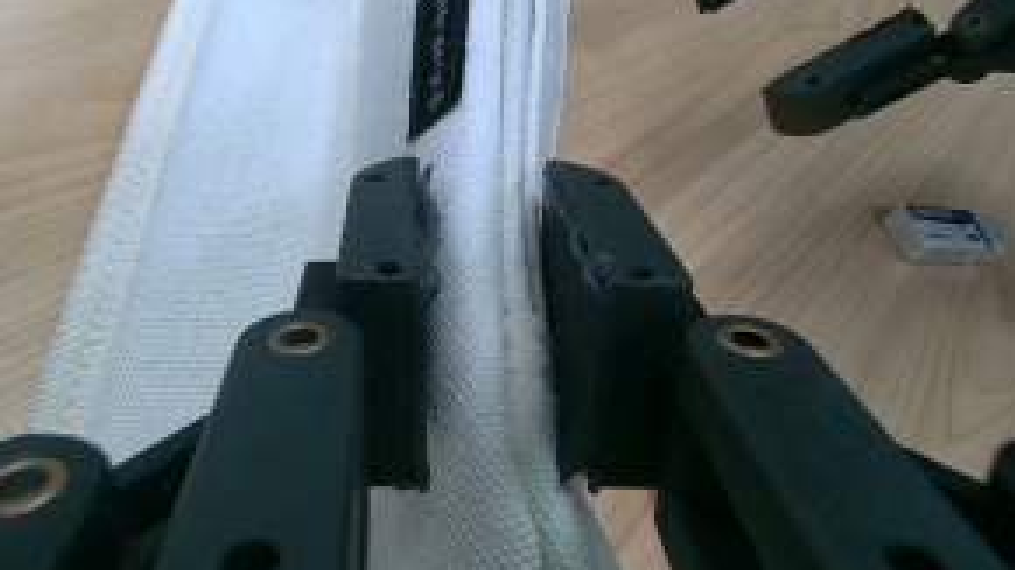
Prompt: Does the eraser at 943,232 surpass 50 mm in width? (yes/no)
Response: no

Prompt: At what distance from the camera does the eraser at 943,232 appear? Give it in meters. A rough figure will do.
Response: The depth is 0.27 m.

